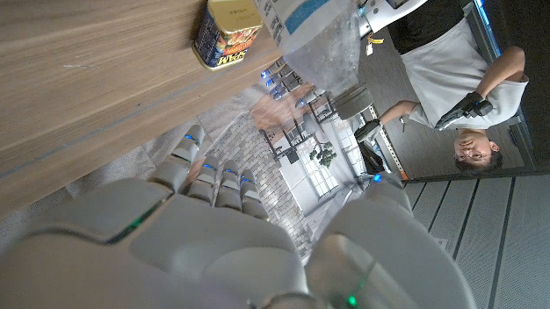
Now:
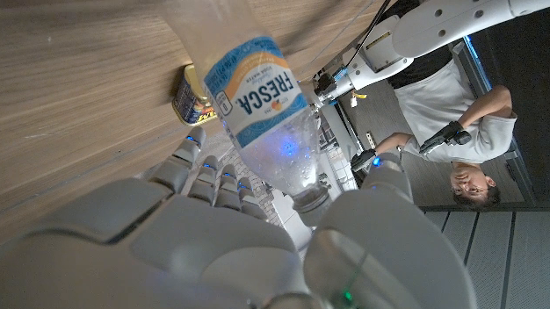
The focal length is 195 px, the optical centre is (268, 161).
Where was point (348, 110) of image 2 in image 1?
hidden
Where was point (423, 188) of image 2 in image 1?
[424, 158]
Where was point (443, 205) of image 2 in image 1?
[443, 175]
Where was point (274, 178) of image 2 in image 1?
[320, 69]
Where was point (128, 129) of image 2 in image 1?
[150, 76]
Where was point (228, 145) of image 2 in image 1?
[236, 113]
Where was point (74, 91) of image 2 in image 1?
[110, 13]
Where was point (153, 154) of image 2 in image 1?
[166, 116]
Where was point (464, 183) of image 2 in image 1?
[468, 150]
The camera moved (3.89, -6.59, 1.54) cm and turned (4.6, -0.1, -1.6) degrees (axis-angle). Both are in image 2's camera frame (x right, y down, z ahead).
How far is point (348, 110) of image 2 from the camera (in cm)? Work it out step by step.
In image 1: hidden, so can't triangulate
Estimated depth ~ 211.0 cm
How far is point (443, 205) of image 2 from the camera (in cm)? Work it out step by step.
In image 1: (443, 175)
Lens distortion: small
Without the rotation = (443, 175) rotated by (-4.6, 0.1, 1.6) degrees = (445, 196)
Disparity in y = 196 - 205 = -9 px, too small to triangulate
Estimated depth ~ 185.2 cm
